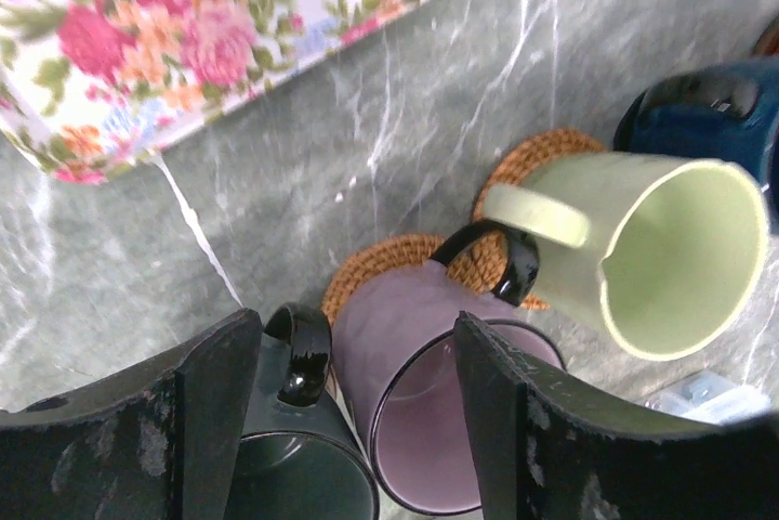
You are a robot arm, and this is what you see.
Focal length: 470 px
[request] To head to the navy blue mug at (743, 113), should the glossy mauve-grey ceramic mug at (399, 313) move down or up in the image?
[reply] up
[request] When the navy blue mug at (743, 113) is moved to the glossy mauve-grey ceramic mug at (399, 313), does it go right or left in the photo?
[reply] left
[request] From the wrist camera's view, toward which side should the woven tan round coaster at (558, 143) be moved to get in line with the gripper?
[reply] left
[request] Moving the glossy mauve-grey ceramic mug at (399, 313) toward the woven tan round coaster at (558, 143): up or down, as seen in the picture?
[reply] up
